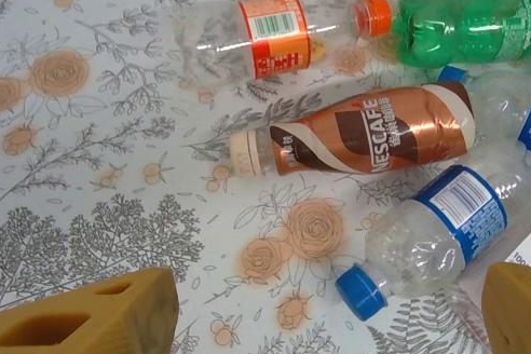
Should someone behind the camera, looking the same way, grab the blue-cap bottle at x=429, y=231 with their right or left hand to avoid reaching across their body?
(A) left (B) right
(B) right
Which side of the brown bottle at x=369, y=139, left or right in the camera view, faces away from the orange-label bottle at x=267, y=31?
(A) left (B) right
(B) right
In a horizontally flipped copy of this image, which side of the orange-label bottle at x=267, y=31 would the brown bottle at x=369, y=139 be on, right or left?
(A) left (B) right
(A) left
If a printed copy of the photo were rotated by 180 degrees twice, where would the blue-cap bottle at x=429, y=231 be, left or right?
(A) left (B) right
(B) right
